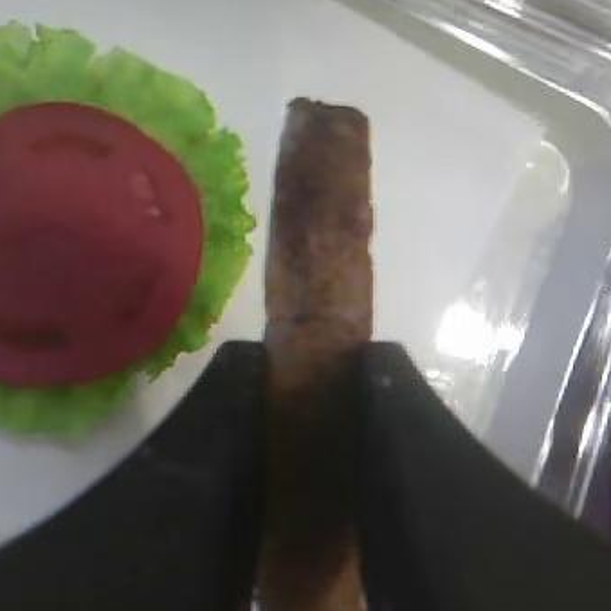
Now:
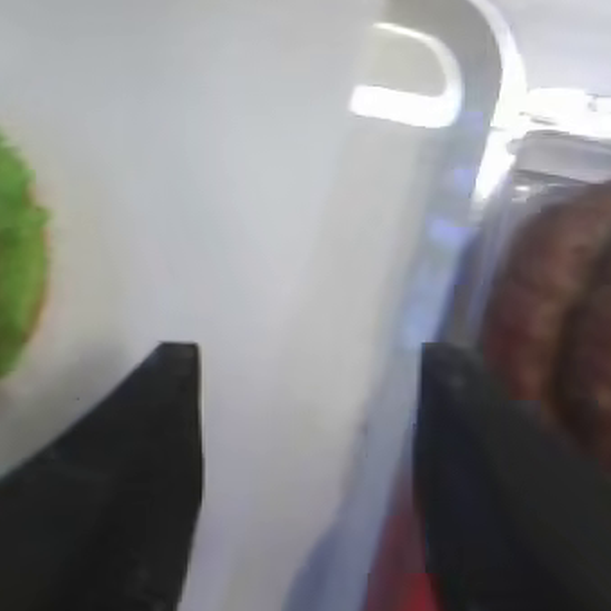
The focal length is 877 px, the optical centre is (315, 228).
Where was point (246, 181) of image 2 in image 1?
[398, 233]
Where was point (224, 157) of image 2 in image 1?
[383, 209]
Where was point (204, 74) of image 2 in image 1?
[380, 136]
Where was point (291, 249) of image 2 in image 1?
[425, 301]
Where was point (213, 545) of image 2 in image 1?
hidden
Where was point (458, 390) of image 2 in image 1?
on the gripper
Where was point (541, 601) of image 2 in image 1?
on the gripper
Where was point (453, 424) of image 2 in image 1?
on the gripper
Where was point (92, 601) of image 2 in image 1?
on the gripper
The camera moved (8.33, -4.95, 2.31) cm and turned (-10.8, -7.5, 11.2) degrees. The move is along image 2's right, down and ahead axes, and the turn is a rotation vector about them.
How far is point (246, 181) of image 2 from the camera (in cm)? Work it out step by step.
In image 1: (398, 233)
Lens distortion: small
Corrected for the turn = (398, 233) rotated by (10.8, 7.5, -11.2) degrees = (501, 36)
Parallax in x = 501 − 246 = 255 px
Pixels from centre = 501 − 315 = 186 px
Depth = (focal length × move right − pixels from centre × move ahead) ÷ parallax = (877 × 8.33 − 186 × 2.31) ÷ 255 = (7305.41 − 429.66) ÷ 255 = 6875.75 ÷ 255 = 27.0 cm
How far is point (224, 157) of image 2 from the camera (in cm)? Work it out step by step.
In image 1: (383, 209)
Lens distortion: small
Corrected for the turn = (383, 209) rotated by (10.8, 7.5, -11.2) degrees = (481, 15)
Parallax in x = 481 − 224 = 257 px
Pixels from centre = 481 − 315 = 166 px
Depth = (focal length × move right − pixels from centre × move ahead) ÷ parallax = (877 × 8.33 − 166 × 2.31) ÷ 257 = (7305.41 − 383.46) ÷ 257 = 6921.95 ÷ 257 = 26.9 cm
